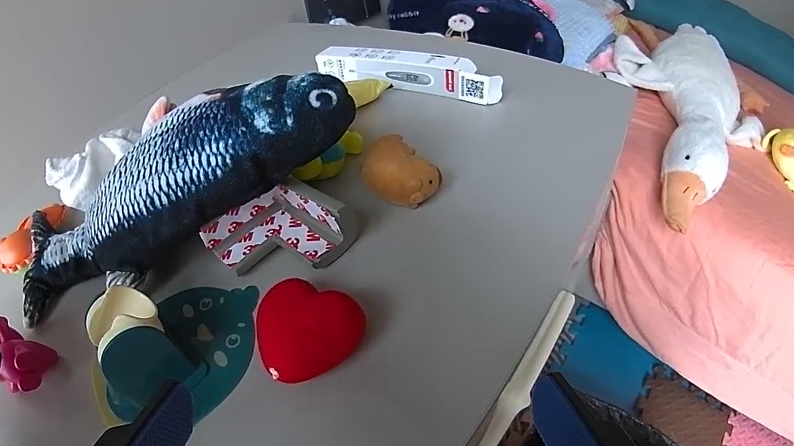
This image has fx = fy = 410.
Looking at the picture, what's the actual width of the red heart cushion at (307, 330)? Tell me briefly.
Somewhere near 44 mm.
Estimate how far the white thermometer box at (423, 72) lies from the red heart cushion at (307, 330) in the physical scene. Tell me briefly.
Best guess: 245 mm.
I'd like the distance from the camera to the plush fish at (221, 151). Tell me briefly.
Estimated at 171 mm.
